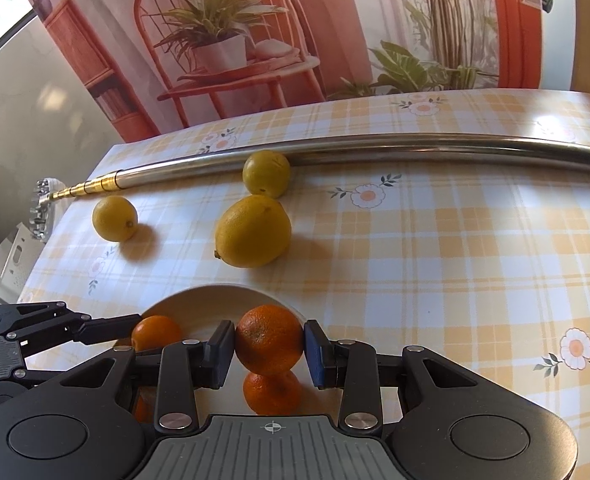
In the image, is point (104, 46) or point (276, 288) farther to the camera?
point (104, 46)

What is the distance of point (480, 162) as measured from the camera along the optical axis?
25.8 cm

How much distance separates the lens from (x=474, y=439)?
0.04 meters

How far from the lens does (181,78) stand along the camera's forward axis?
0.73 meters

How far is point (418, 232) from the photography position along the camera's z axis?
0.24m

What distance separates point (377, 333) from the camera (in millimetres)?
203

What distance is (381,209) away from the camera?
266 millimetres

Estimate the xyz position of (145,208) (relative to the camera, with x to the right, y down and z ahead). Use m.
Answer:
(-0.193, -0.043, 0.378)

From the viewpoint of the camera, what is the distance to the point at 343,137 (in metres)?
0.30

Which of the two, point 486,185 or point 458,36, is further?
point 458,36

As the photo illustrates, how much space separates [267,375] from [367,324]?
97 millimetres

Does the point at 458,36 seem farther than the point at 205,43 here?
No

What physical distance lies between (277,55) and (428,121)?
454mm

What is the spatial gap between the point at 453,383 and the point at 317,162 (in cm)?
26.6

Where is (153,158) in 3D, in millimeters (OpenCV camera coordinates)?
(-225, -133, 461)

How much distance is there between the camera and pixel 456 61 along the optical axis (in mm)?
511

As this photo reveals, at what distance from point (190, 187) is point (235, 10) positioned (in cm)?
46.8
